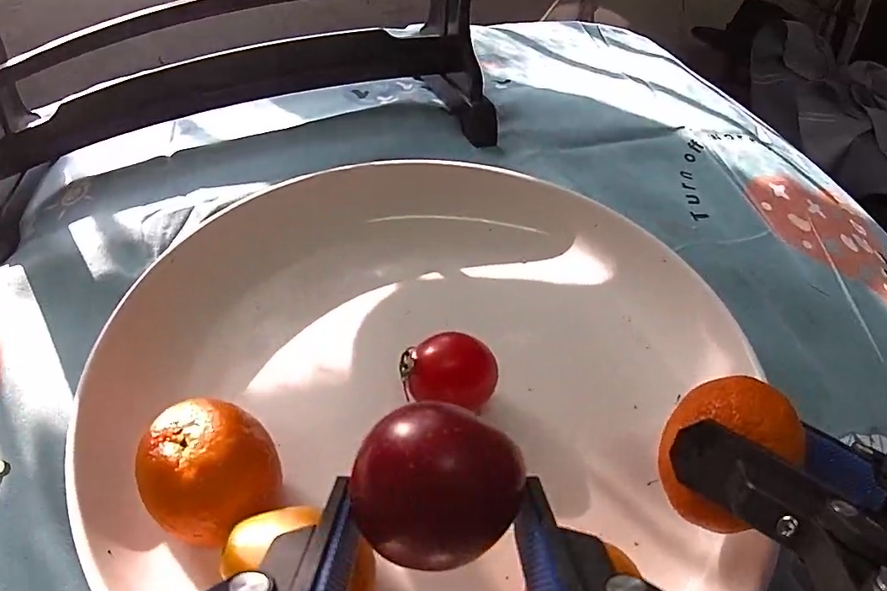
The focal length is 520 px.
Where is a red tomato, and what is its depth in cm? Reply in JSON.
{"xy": [451, 368], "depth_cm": 17.2}
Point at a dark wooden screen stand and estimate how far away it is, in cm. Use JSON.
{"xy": [21, 140], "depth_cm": 25.5}
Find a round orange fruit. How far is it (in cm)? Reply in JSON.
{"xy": [208, 467], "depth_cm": 13.1}
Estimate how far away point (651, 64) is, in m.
0.430
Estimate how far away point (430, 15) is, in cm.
34.3
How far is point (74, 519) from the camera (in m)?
0.123
